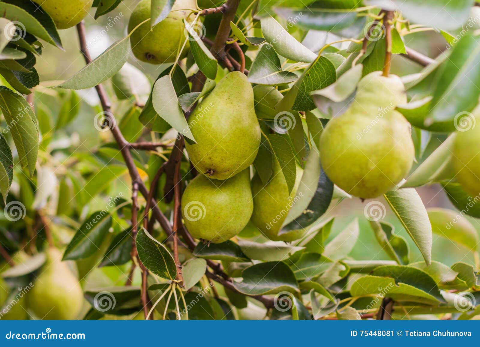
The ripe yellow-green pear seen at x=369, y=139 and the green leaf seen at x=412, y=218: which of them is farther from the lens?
The green leaf.

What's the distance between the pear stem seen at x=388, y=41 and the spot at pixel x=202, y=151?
175 mm.

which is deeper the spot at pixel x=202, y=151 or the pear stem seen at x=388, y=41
The spot at pixel x=202, y=151.

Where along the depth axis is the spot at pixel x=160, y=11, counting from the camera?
471 mm.

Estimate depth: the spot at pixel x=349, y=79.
424 mm.

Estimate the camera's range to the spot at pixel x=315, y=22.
456 mm.

